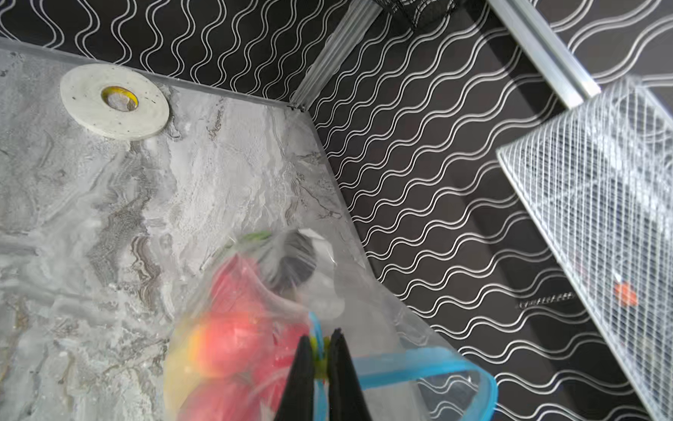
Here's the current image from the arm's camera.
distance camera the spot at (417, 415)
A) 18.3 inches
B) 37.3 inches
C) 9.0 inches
A
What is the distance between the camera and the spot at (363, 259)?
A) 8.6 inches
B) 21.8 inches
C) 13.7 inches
B
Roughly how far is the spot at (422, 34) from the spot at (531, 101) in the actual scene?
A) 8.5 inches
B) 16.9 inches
A
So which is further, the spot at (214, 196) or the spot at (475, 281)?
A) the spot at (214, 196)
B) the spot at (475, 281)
B
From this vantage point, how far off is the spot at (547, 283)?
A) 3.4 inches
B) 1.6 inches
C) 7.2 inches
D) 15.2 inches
D
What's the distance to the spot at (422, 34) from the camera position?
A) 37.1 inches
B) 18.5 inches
B
